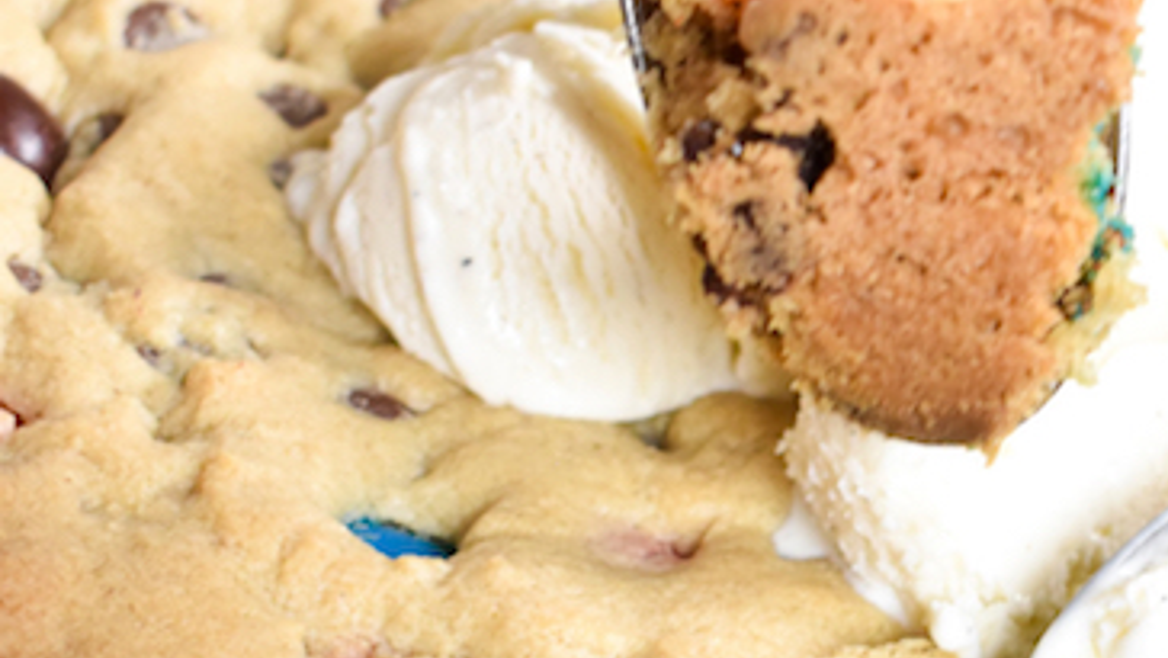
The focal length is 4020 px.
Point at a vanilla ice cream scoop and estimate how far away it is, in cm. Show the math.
Pixel: (521, 223)
Edge pixels: (399, 75), (675, 402)
Apparent size = √((675 − 399)² + (402 − 75)²) = 428 px
Real size ≈ 4.6 cm
Distance from the camera = focal length × real size ÷ apparent size = 4020 × 4.6 ÷ 428 = 43.2 cm
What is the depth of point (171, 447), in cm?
42.3
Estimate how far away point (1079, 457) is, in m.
0.42
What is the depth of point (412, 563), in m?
0.42
